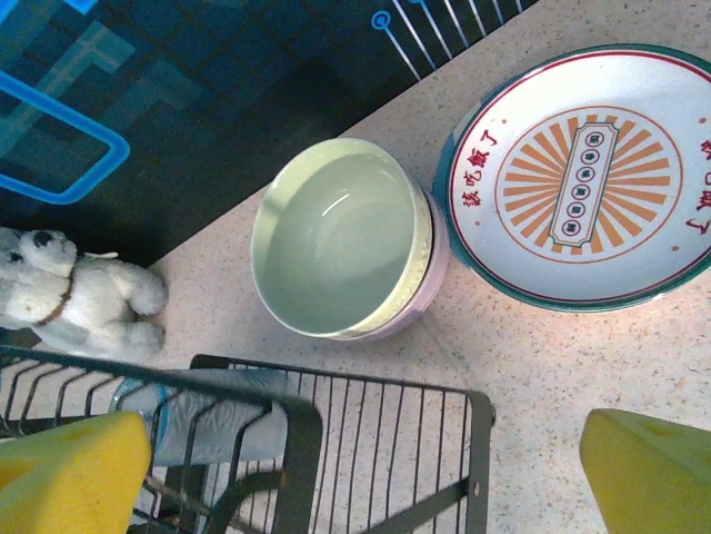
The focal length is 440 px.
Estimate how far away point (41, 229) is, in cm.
50.0
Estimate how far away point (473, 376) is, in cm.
35.1
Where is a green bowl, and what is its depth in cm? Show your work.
Location: (339, 238)
Opposite edges: (275, 178), (414, 318)
Size in pixels = √((414 - 275)² + (318 - 178)²) = 197 px
Actual size ≈ 16.7 cm
Distance = focal length · actual size / size in pixels = 440 · 16.7 / 197 = 37.3 cm
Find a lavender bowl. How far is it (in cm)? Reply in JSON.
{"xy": [428, 294], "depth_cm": 33.0}
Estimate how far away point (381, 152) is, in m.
0.32
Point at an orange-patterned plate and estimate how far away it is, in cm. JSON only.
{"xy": [583, 179], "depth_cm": 32.2}
